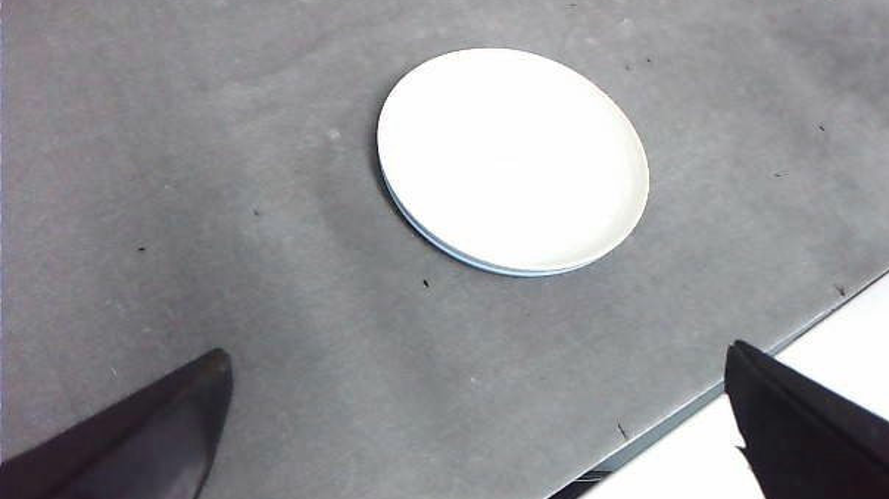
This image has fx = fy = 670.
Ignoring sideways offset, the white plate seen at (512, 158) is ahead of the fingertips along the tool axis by 38.5 cm.
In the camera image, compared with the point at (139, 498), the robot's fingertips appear higher.
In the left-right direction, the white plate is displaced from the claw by 2.2 cm to the right.
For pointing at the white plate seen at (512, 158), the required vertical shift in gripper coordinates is down.
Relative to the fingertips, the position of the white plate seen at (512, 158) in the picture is higher.
